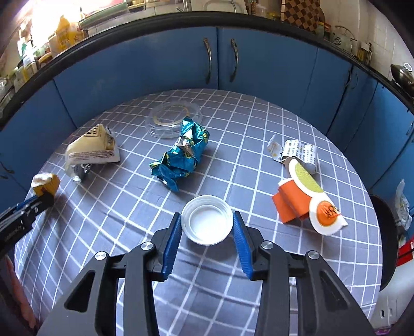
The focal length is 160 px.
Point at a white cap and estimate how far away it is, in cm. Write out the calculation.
Location: (207, 219)
Edge pixels: (206, 194), (207, 245)
Apparent size = sqrt((207 - 206)^2 + (245 - 194)^2) = 51 px
Physical size: about 4.1 cm
Depth = focal length * physical size / apparent size = 160 * 4.1 / 51 = 12.9 cm
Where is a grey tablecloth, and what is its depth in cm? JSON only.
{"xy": [256, 296], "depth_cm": 9.5}
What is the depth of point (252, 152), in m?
0.185
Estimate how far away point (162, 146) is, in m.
0.198
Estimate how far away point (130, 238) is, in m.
0.128
